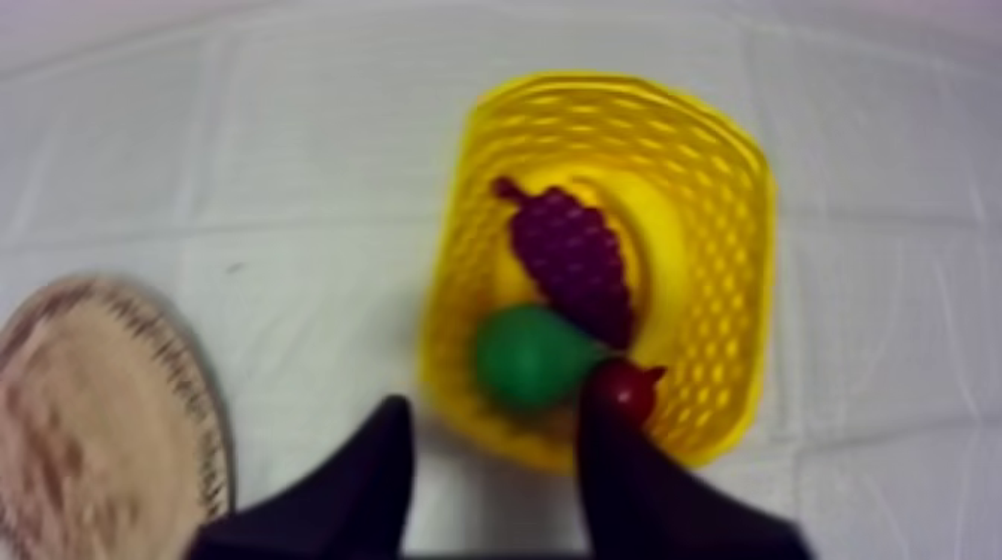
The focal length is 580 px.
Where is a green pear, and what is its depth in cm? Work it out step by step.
Position in the image: (530, 358)
Endpoints: (489, 315), (569, 395)
Apparent size = √((569 − 489)² + (395 − 315)²) = 113 px
True size ≈ 6.4 cm
Distance from the camera = focal length × true size / apparent size = 580 × 6.4 / 113 = 32.8 cm
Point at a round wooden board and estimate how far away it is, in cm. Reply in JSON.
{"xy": [91, 419], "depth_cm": 36.4}
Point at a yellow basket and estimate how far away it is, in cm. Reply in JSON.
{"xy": [737, 253], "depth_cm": 33.1}
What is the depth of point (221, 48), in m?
0.427
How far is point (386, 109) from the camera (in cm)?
41.4
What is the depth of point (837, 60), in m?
0.429
